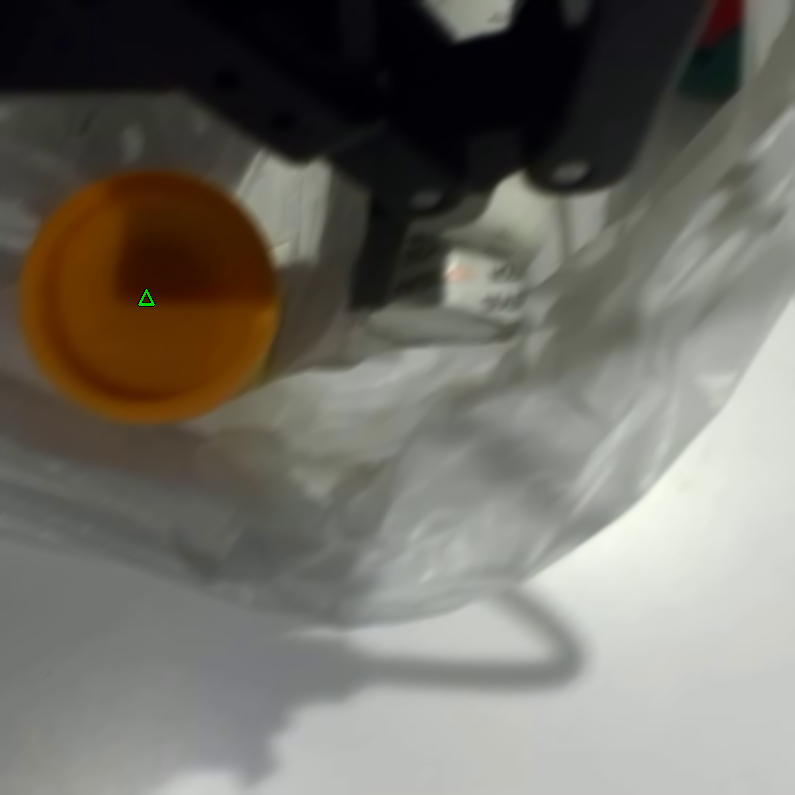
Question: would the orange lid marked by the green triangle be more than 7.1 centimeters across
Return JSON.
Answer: {"answer": false}

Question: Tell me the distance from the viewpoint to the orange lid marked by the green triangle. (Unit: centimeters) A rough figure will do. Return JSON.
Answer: {"answer_cm": 16}

